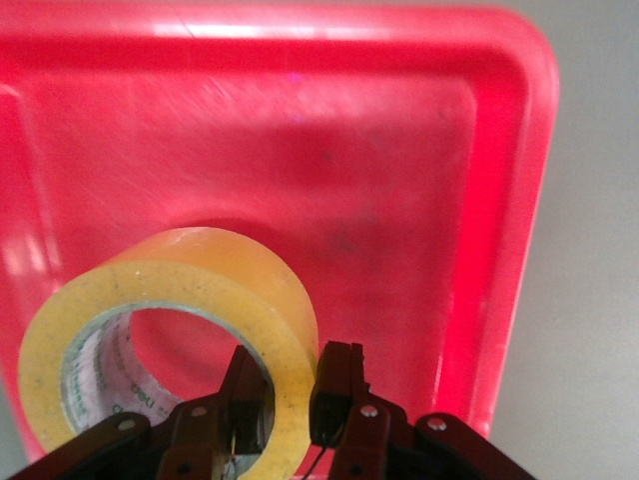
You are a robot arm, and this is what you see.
### Estimate depth: the spot at pixel (395,461). Spell it out.
Ten centimetres.

### The spot at pixel (143,35) — depth? Spell it out.
Fifteen centimetres.

### how far between the spot at pixel (143,35) and the spot at pixel (191,49)
Spell it out.
Two centimetres.

